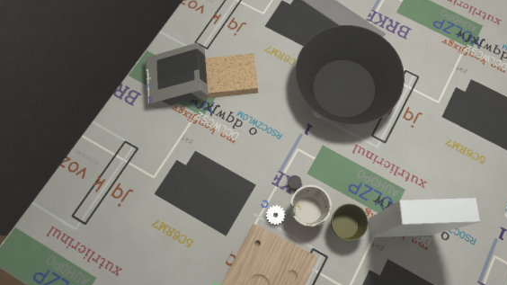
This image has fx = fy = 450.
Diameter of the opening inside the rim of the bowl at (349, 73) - 150 mm
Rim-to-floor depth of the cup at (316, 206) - 42 mm
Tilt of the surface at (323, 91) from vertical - 90 deg
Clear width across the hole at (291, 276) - 15 mm
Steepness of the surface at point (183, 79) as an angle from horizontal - 20 deg
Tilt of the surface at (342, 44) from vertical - 29 deg
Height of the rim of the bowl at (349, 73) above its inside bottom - 51 mm
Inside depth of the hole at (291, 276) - 4 mm
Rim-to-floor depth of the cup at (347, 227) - 38 mm
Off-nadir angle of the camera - 17 deg
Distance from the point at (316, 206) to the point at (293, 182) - 45 mm
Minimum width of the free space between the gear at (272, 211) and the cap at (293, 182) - 29 mm
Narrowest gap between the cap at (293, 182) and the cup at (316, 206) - 10 mm
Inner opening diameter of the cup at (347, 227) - 45 mm
